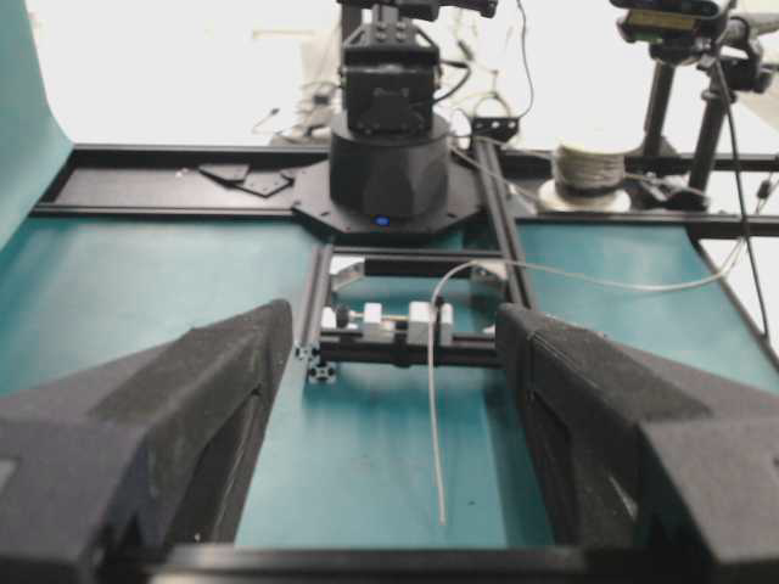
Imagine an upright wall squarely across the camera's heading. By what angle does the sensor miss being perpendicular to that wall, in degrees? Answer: 58
